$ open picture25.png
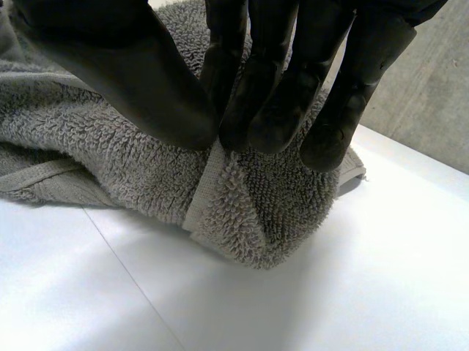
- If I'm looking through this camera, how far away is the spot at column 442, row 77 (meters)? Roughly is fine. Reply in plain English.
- Relative to the camera, the spot at column 442, row 77 sits at a depth of 0.47 metres.
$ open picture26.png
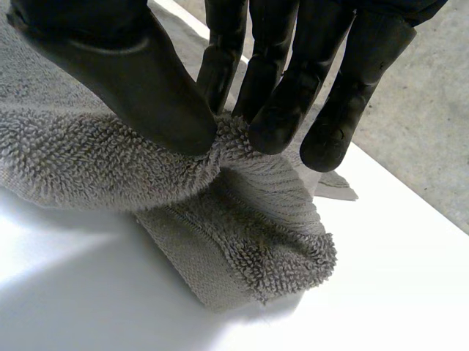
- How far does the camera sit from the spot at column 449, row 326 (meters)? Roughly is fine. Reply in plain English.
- By my estimate, the spot at column 449, row 326 is 0.33 metres from the camera.
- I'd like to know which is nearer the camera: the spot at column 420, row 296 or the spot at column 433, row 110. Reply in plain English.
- Of the spot at column 420, row 296 and the spot at column 433, row 110, the lower depth value goes to the spot at column 420, row 296.
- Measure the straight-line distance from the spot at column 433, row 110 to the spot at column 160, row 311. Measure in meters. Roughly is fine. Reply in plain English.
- The spot at column 433, row 110 and the spot at column 160, row 311 are 0.58 metres apart.
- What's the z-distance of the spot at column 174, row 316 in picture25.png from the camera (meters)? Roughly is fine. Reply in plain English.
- The distance between the lens and the spot at column 174, row 316 in picture25.png is 0.18 metres.
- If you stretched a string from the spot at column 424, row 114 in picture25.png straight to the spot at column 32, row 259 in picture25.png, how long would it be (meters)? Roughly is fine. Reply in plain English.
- A string stretched from the spot at column 424, row 114 in picture25.png to the spot at column 32, row 259 in picture25.png would measure 0.58 metres.
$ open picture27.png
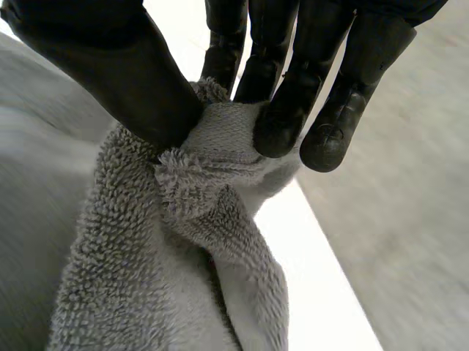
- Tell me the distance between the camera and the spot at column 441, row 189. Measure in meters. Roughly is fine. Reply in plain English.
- The photo places the spot at column 441, row 189 at a depth of 0.50 metres.
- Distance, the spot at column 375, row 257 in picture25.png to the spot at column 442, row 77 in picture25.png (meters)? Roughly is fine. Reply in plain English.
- In the real scene, the spot at column 375, row 257 in picture25.png and the spot at column 442, row 77 in picture25.png are separated by 0.39 metres, point to point.
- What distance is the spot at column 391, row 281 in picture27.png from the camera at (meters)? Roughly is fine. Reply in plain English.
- The scene depth at the spot at column 391, row 281 in picture27.png is 0.53 metres.
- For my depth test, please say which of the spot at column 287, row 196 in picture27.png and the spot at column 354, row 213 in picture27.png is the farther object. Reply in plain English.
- Of the spot at column 287, row 196 in picture27.png and the spot at column 354, row 213 in picture27.png, the one farther from the camera is the spot at column 354, row 213 in picture27.png.
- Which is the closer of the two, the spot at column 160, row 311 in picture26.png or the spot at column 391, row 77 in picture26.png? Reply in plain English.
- Out of the spot at column 160, row 311 in picture26.png and the spot at column 391, row 77 in picture26.png, closest to the camera is the spot at column 160, row 311 in picture26.png.
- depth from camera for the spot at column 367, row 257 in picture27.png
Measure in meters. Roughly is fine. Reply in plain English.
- By my estimate, the spot at column 367, row 257 in picture27.png is 0.56 metres from the camera.
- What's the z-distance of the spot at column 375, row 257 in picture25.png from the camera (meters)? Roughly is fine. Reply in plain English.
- The camera sees the spot at column 375, row 257 in picture25.png at a depth of 0.25 metres.
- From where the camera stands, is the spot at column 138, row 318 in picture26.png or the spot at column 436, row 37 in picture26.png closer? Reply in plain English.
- From the camera's viewpoint, the closer of the spot at column 138, row 318 in picture26.png and the spot at column 436, row 37 in picture26.png is the spot at column 138, row 318 in picture26.png.
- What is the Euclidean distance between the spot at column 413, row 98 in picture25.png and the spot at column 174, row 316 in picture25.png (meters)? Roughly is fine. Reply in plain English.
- The vector from the spot at column 413, row 98 in picture25.png to the spot at column 174, row 316 in picture25.png has a length of 0.53 metres.
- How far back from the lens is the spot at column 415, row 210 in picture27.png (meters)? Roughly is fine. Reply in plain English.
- Looking through the camera, the spot at column 415, row 210 in picture27.png is about 0.52 metres away.
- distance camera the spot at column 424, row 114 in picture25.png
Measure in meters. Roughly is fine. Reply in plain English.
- The estimated depth of the spot at column 424, row 114 in picture25.png from the camera is 0.50 metres.
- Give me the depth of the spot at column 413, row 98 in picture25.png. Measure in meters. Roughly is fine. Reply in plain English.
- The range from the camera to the spot at column 413, row 98 in picture25.png is 0.50 metres.
